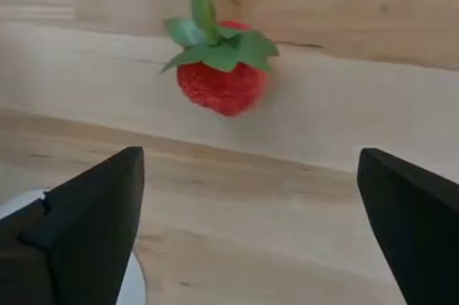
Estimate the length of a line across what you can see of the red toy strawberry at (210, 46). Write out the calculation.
Physical size ≈ 4.1 cm
Endpoints: (184, 19), (257, 97)
Size in the image = √((257 - 184)² + (97 - 19)²) = 107 px
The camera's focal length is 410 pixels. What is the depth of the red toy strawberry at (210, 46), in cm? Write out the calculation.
Depth = focal length · physical size / size in the image = 410 · 4.1 / 107 = 15.7 cm
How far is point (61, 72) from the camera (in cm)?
19.3
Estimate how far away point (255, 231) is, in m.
0.20
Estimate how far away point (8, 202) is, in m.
0.24
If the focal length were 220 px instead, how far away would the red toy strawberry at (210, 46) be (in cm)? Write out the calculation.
Depth = focal length · physical size / size in the image = 220 · 4.1 / 107 = 8.4 cm
